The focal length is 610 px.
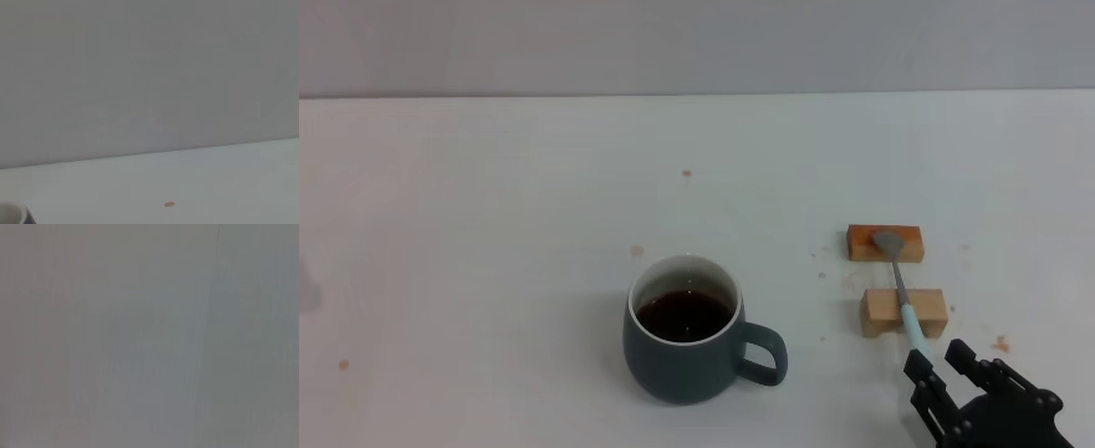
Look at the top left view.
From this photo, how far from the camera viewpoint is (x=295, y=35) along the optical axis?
20.03 inches

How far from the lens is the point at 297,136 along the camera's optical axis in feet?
1.792

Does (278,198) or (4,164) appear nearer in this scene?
(278,198)

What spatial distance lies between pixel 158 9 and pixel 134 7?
22mm

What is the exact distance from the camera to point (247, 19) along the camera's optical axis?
20.34 inches

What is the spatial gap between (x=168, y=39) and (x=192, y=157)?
111mm

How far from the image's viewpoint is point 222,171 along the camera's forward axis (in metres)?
0.517

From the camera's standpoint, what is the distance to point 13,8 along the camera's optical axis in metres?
0.589

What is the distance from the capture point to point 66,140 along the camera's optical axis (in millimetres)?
636

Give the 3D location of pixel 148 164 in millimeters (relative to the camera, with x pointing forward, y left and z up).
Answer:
(578, 0, -49)

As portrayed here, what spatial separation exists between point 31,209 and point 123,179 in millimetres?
82

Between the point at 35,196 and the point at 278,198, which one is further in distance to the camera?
the point at 35,196

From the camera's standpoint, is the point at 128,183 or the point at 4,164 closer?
the point at 128,183

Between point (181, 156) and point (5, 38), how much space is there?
20.5 cm

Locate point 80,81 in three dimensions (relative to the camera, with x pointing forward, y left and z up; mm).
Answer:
(600, 66, 29)

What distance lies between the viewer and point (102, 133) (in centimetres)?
61.7

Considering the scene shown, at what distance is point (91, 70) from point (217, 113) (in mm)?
126

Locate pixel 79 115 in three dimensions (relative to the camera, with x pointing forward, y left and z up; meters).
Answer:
(0.617, 0.068, -0.003)

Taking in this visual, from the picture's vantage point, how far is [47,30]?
58.7 cm

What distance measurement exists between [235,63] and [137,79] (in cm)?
9.6

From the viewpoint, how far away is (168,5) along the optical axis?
21.07 inches
